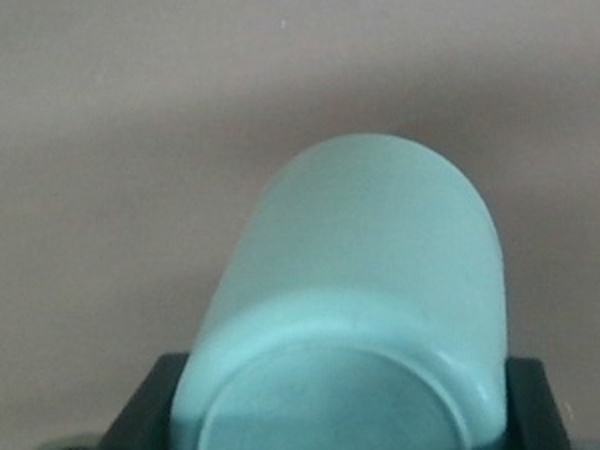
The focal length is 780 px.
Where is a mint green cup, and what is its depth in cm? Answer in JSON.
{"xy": [337, 415], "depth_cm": 12.2}
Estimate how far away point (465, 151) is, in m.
0.279
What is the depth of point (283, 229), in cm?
15.6
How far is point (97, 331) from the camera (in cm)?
29.0
